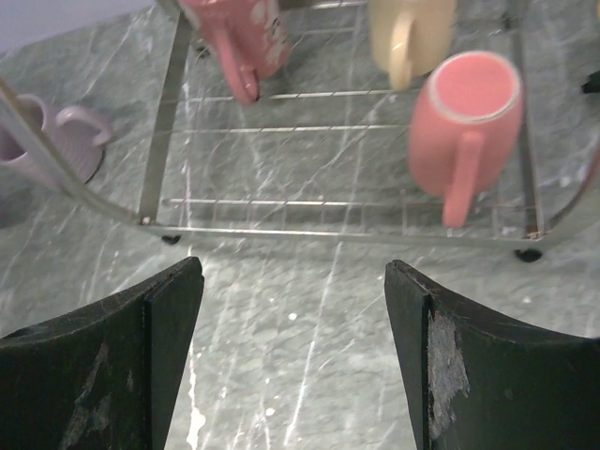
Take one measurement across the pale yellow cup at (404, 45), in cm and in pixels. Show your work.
Real size: about 7.4 cm
Endpoints: (371, 45), (450, 45)
Size in pixels = 450 - 371 = 79 px
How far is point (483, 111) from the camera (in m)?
0.238
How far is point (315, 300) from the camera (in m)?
0.381
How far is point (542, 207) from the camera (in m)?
0.352
